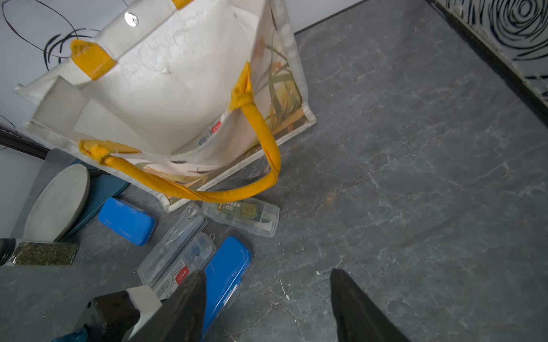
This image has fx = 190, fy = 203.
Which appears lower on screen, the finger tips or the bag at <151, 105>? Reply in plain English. The finger tips are lower in the 2D image.
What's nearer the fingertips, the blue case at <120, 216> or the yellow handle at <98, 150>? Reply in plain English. The yellow handle is the nearer one.
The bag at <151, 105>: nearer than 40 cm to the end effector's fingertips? Yes.
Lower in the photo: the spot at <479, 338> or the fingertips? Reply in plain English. The spot at <479, 338> is lower in the photo.
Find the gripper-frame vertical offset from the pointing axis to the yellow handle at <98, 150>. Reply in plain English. Go 3.2 cm up.
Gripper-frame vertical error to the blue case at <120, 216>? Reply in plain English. Move 16.1 cm down.
